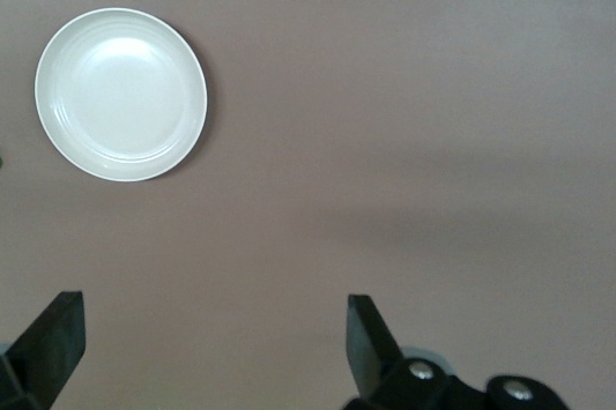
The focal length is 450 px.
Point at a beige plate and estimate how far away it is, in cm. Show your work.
Pixel: (120, 95)
Opposite edges: (120, 8), (120, 181)
Size in pixels = 181 - 8 = 173 px
Actual size ≈ 20.0 cm
Depth = focal length * actual size / size in pixels = 450 * 20.0 / 173 = 52.0 cm
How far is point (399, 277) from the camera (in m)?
0.57
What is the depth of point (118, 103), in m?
0.53
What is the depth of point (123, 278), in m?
0.59
